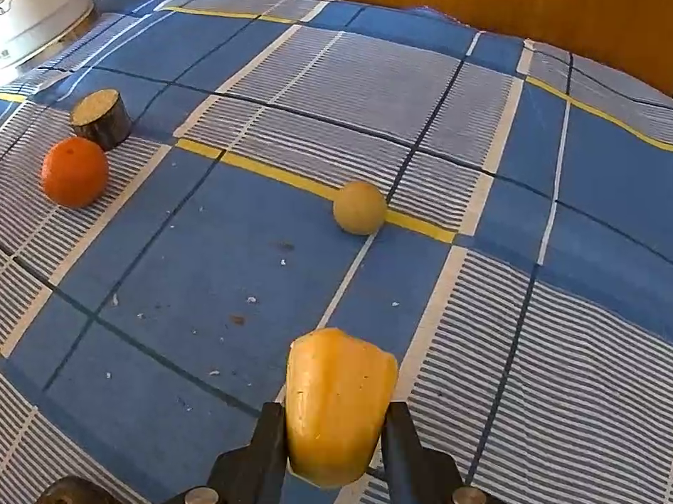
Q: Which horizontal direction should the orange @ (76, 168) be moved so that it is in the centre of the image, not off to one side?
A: right
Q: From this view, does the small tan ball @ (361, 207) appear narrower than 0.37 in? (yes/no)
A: no
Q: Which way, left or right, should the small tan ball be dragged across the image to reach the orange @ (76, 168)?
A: left
